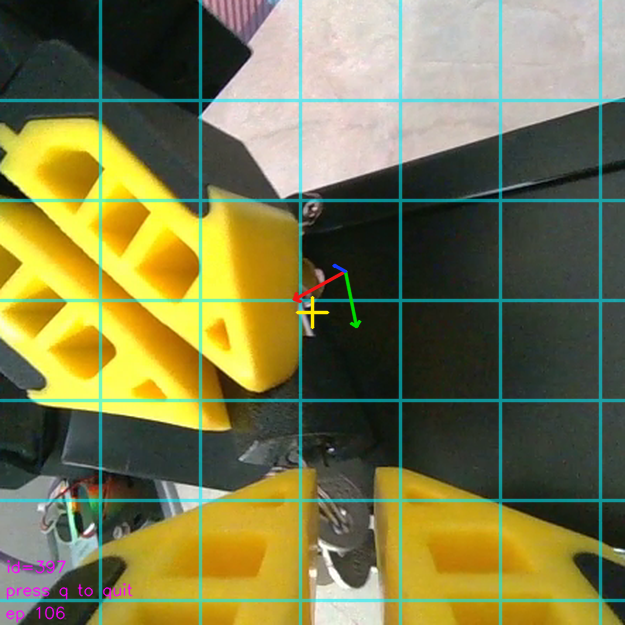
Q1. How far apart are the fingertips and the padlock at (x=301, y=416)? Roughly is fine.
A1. 0.02 m

